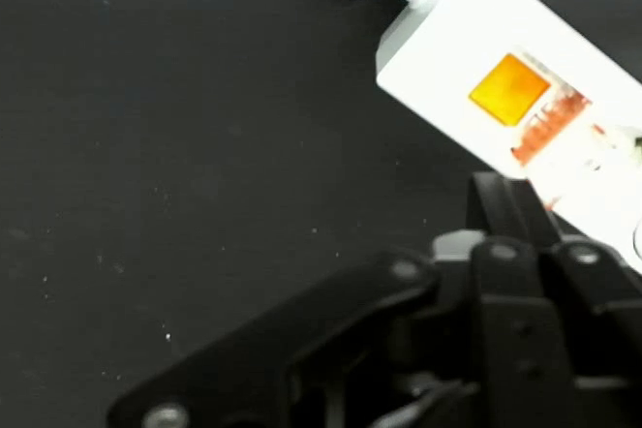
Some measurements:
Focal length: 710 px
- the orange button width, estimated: 1.9 centimeters
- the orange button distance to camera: 23.9 centimeters
